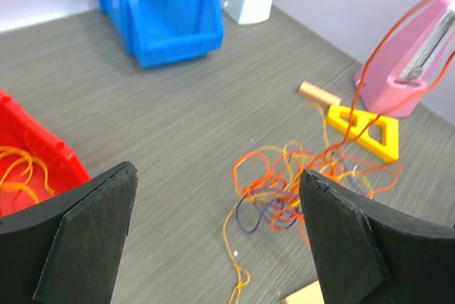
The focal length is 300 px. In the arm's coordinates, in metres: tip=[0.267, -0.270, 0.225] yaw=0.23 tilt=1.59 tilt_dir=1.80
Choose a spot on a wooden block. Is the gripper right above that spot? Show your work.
Wooden block: pixel (310, 91)
Where the gripper would land: (181, 291)
Gap right in the picture ≈ 0.202 m
Gap up in the picture ≈ 0.333 m
Picture right, in the arm's axes = (cos(yaw), sin(yaw)) = (cos(0.23), sin(0.23)) = (0.974, 0.228)
Picture up, in the arm's axes = (-sin(yaw), cos(yaw)) = (-0.228, 0.974)
Move = gap right * picture right + gap up * picture up = 0.202 * (0.974, 0.228) + 0.333 * (-0.228, 0.974) = (0.121, 0.370) m
Goal = tip + move = (0.267, -0.270) + (0.121, 0.370) = (0.388, 0.100) m
Distance to move = sqrt(0.121^2 + 0.370^2) = 0.389 m
Lined up (within 0.02 m)? 0.389 >= 0.02, so no
